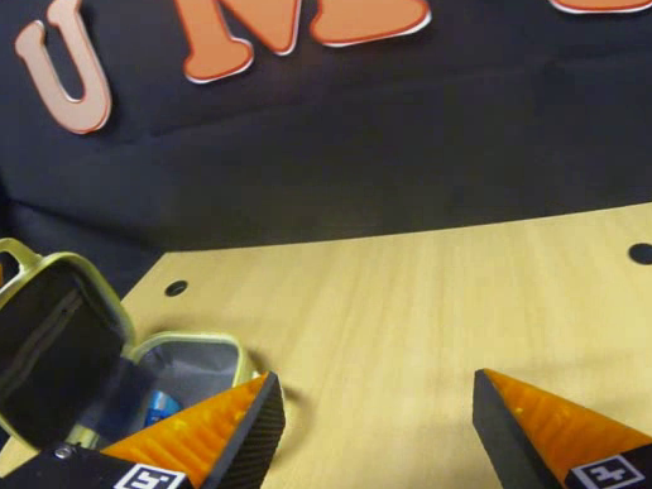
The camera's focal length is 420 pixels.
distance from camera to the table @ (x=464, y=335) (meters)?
0.451 m

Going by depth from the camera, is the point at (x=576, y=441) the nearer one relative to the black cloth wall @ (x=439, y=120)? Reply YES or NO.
YES

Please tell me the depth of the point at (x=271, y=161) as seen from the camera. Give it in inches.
24.2 in

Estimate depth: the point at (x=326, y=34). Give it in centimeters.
44.8 cm

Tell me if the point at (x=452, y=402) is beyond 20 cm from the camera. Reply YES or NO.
YES

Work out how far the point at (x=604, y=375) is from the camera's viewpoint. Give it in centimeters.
32.1 cm

